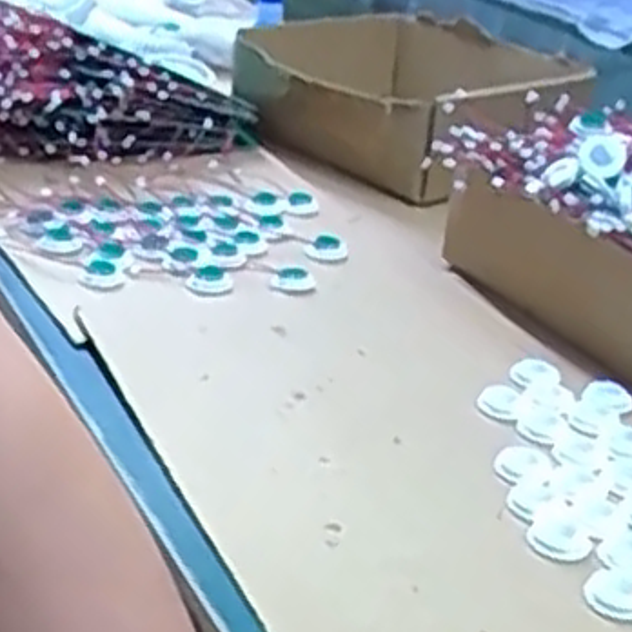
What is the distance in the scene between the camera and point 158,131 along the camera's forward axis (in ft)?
2.61

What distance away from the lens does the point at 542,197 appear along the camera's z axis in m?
0.58

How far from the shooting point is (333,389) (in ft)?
1.74

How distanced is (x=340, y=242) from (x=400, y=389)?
0.523 ft

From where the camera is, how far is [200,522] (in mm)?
432

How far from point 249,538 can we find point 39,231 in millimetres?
287

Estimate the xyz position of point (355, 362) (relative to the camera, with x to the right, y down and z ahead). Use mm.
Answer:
(19, 22, 563)

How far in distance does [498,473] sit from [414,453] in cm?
3.6

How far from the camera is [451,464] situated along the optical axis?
1.583 feet

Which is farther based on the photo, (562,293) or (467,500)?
(562,293)

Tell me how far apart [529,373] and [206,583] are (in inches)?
8.50

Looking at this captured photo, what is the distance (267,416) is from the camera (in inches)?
19.87

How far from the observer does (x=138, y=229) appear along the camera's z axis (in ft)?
2.15

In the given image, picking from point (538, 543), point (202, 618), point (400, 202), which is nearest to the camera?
point (202, 618)

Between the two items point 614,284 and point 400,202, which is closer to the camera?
point 614,284

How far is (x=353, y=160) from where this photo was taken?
2.608 feet

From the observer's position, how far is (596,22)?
56.65 inches

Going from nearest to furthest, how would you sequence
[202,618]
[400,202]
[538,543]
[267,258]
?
[202,618] < [538,543] < [267,258] < [400,202]

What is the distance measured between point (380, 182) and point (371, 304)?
0.578ft

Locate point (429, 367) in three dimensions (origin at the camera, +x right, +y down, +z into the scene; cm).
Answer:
(5.4, 2.5, 55.9)

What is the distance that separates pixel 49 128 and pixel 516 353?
1.159 ft

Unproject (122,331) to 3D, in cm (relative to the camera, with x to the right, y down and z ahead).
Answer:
(-9.1, 0.7, 55.2)

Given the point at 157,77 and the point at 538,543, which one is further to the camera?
the point at 157,77
